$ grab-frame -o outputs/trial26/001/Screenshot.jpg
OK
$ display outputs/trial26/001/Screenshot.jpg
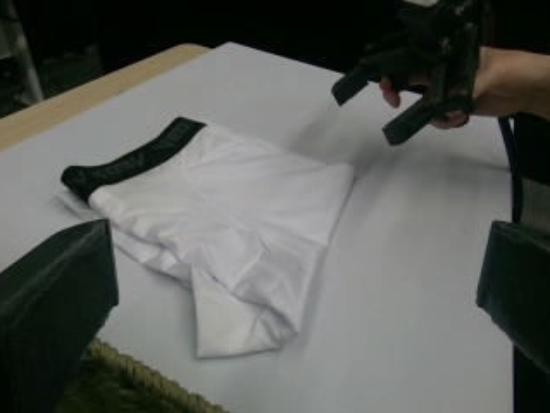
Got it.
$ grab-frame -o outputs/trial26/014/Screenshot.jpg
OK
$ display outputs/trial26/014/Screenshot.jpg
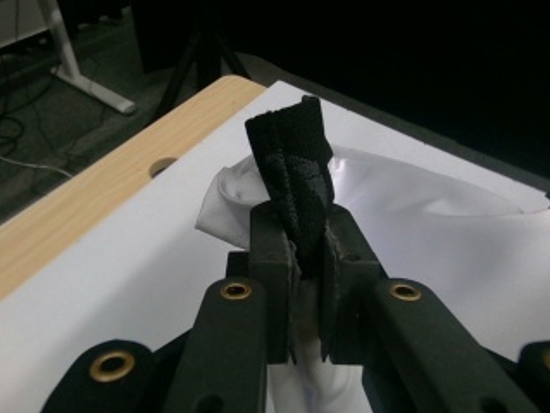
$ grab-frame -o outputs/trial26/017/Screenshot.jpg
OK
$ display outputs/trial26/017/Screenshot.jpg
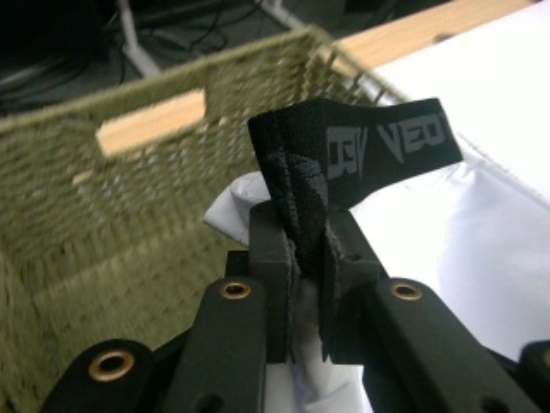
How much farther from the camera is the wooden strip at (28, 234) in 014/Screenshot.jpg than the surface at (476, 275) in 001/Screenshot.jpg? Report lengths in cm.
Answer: 7.9 cm.
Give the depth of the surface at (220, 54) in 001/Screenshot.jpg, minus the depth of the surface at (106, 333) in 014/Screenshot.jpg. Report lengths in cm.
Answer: 32.3 cm.
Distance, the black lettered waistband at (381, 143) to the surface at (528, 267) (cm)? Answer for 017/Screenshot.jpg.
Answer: 27.5 cm.
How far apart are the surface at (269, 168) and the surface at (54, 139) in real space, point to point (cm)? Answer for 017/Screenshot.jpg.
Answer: 19.5 cm.
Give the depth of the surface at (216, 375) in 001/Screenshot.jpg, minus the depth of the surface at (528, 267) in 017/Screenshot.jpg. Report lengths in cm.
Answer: -7.1 cm.
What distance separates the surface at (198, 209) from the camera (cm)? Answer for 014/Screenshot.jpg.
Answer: 43.0 cm.
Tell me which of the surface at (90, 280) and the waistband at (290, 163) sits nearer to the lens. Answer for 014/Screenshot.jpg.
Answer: The waistband at (290, 163).
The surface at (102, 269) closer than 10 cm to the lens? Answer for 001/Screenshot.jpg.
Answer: Yes.
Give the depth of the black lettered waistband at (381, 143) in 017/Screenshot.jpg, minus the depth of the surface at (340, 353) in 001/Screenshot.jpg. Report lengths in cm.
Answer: -15.2 cm.
